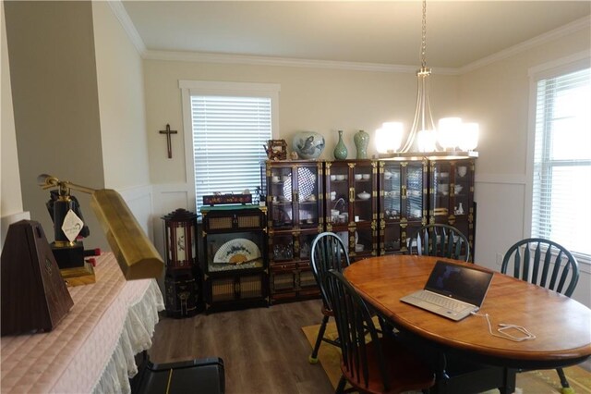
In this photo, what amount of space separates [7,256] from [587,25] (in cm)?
418

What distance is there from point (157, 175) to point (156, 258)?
322 centimetres

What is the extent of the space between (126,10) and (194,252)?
2.19 m

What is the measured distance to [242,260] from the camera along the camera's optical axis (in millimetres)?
3387

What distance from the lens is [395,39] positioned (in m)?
3.11

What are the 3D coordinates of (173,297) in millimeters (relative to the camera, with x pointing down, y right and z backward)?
(1006, -1228, -3135)

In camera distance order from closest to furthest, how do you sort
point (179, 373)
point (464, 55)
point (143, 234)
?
point (143, 234) < point (179, 373) < point (464, 55)

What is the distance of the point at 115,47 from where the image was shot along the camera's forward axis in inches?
94.2

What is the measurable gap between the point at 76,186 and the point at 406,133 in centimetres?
383

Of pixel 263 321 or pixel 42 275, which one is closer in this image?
pixel 42 275

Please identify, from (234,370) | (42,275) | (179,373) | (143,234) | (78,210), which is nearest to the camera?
(143,234)

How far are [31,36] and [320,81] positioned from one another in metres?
2.75

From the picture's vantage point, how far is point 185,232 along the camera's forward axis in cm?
317

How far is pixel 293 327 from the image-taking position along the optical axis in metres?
2.94

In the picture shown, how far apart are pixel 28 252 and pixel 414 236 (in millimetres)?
3675

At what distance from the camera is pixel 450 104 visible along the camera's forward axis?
426 centimetres

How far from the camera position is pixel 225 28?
2791mm

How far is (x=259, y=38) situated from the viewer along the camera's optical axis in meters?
3.04

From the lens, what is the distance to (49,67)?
1.95 meters

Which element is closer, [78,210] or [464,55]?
[78,210]

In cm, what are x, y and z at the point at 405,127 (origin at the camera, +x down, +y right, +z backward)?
(-91, 145, -409)

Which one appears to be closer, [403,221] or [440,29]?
[440,29]

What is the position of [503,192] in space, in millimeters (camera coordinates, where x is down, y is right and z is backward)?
(-49, 2442, -3662)
